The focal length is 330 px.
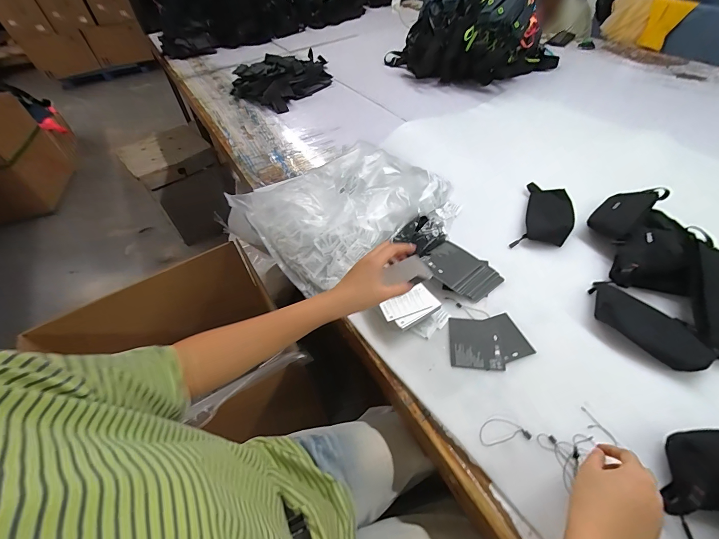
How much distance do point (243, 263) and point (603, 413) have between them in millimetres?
1023

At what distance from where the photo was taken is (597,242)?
0.704m

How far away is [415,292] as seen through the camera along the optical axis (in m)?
0.614

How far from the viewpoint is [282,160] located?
1.051 m

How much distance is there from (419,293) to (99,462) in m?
0.496

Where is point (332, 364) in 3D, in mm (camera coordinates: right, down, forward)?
(-70, 250, 864)

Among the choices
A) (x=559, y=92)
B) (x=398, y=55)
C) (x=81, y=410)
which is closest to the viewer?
(x=81, y=410)

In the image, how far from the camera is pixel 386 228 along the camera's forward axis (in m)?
0.721

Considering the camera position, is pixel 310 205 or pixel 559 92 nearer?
pixel 310 205

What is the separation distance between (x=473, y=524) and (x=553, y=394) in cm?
23.0

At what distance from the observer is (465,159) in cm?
116.1

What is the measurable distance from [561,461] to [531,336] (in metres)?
0.198

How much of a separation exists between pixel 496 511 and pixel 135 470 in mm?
436

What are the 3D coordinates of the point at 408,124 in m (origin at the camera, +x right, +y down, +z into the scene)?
(0.159, -0.472, 1.070)

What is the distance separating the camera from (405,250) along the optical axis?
19.40 inches

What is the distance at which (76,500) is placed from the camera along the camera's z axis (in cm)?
18.5

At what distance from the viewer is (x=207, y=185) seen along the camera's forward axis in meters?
1.737

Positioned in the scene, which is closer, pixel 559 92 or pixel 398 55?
pixel 559 92

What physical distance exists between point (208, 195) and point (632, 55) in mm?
2194

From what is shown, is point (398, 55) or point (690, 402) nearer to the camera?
point (690, 402)

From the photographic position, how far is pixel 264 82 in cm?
140.2

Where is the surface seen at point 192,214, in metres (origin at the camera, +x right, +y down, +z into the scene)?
(-0.923, -0.304, 1.811)

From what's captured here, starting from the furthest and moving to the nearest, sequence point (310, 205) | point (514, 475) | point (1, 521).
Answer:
point (310, 205)
point (514, 475)
point (1, 521)
